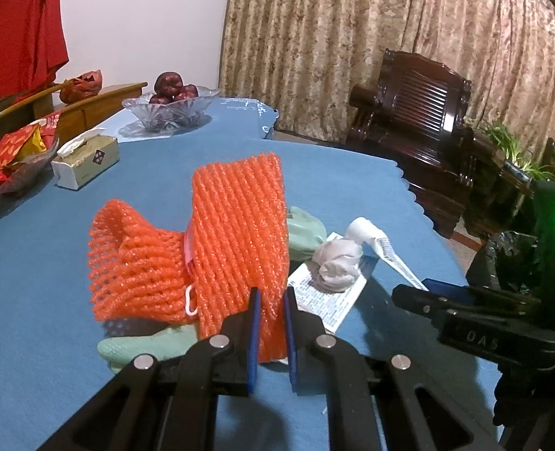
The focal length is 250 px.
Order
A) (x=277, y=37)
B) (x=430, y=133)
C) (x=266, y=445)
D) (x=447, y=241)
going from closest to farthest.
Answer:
(x=266, y=445) < (x=447, y=241) < (x=430, y=133) < (x=277, y=37)

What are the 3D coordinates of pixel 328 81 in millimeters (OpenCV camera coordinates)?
(446, -1246, 1826)

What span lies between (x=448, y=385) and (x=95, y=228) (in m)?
0.32

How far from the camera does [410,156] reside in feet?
3.63

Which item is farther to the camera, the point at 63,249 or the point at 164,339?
the point at 63,249

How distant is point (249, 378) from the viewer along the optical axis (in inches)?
2.50

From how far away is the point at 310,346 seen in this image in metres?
0.08

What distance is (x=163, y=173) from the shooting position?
36.1 cm

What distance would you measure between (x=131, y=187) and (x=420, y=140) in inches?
70.26

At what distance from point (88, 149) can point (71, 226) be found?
16.0 cm

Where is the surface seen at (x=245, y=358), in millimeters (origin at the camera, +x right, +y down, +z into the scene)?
(-10, 43, 71)

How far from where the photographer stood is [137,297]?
0.399 feet

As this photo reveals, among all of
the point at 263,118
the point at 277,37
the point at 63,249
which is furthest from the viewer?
the point at 277,37

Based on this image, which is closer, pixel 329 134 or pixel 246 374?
pixel 246 374

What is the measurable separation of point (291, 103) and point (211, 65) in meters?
0.90

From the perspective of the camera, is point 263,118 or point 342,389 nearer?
point 342,389

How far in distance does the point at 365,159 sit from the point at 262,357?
447mm

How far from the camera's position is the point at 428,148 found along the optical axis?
137.6 centimetres

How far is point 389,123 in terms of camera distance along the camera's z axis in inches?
60.20

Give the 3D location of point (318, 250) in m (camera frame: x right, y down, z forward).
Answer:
(0.032, 0.019, 0.191)

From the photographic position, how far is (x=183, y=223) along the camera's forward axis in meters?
0.27

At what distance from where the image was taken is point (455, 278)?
0.823ft

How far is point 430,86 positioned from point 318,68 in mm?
962
